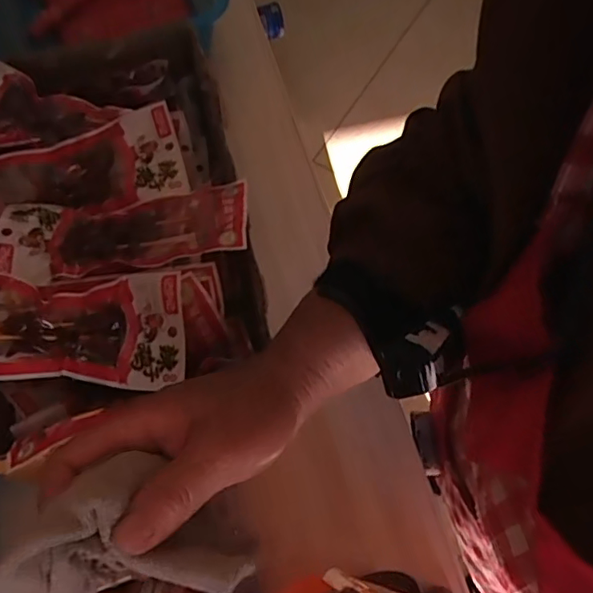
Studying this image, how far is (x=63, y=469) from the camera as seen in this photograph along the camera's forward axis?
250mm

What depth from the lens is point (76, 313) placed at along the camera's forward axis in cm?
40.4

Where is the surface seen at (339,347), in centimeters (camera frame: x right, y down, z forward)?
(2.4, 2.9, 31.3)

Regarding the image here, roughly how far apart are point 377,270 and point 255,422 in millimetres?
124

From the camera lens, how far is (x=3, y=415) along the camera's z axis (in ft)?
1.483

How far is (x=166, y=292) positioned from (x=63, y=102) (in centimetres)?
22.7

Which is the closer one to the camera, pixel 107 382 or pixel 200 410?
pixel 200 410

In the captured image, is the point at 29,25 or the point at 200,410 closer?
the point at 200,410

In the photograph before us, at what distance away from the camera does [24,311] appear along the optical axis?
0.414 meters

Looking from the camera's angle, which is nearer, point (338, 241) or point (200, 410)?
point (200, 410)

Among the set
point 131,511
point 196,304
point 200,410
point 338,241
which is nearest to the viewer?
point 131,511

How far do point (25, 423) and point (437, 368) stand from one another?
1.051 feet

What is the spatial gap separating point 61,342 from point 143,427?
16.4 centimetres

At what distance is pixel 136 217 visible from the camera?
0.460 m

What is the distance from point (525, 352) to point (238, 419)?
0.136 meters

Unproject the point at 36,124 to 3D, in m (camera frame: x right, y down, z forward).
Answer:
(-0.220, -0.145, 0.476)

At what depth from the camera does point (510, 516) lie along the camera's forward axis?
0.262 meters

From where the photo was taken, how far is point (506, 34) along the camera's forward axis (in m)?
0.250

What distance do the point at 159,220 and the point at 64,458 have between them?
238 millimetres

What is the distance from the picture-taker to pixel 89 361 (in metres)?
0.398

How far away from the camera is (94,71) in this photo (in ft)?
1.714

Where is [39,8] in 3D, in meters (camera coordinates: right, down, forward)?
(-0.288, -0.322, 0.636)

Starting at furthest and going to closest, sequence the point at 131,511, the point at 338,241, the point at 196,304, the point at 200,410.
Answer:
the point at 196,304 > the point at 338,241 > the point at 200,410 > the point at 131,511
